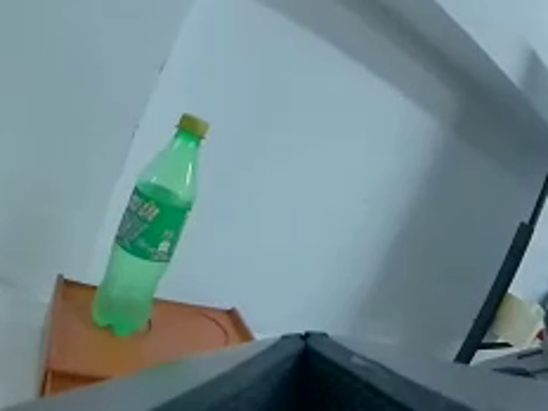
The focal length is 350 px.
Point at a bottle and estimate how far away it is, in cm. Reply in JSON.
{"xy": [157, 232], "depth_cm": 32.4}
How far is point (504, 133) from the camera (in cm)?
111.0
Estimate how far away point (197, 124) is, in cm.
33.7
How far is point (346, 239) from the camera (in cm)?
88.8
